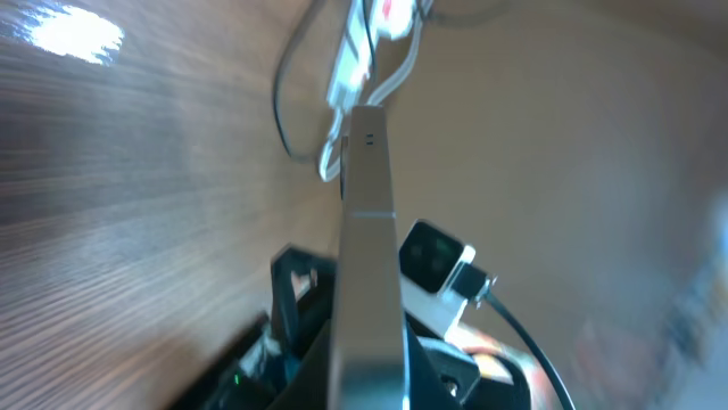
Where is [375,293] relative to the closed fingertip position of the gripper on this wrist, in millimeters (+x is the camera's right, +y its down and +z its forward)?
(3, -17, -24)

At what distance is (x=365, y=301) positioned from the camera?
0.230 ft

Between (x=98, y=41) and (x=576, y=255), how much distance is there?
0.932 metres

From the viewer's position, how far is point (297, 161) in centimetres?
45.7

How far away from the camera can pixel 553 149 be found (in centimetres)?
80.8

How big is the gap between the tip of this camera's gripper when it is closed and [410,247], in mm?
160

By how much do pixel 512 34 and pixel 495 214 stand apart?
392 mm

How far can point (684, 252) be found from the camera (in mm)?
804

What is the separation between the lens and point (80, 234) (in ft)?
0.637

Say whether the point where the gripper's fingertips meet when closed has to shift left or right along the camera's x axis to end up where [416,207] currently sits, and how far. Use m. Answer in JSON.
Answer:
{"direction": "right", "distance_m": 0.125}

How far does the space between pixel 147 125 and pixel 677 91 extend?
3.130 ft

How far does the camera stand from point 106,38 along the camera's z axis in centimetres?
16.5

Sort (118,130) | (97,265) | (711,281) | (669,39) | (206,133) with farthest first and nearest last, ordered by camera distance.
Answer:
(711,281), (669,39), (206,133), (97,265), (118,130)

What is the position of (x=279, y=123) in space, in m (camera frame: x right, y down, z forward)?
(-0.085, -0.081, 0.365)

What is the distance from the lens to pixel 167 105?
0.707 feet

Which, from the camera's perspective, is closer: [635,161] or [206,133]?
[206,133]

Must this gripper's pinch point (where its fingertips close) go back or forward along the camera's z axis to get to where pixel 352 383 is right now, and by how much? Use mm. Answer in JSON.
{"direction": "back", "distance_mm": 34}

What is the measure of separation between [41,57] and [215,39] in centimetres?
10.4

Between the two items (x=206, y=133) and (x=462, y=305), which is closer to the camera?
(x=462, y=305)

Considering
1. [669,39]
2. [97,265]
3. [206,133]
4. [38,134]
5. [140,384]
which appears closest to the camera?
[38,134]

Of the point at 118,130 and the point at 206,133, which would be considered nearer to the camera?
the point at 118,130

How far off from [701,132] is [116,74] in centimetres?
100.1

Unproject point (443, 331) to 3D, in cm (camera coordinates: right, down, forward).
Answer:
(4.5, 7.3, 21.4)

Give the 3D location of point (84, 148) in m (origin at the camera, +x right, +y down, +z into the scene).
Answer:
(-0.136, -0.028, 0.176)

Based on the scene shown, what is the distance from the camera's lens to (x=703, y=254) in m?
0.798

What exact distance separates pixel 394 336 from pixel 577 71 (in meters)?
0.891

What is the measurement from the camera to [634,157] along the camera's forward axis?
78.4 cm
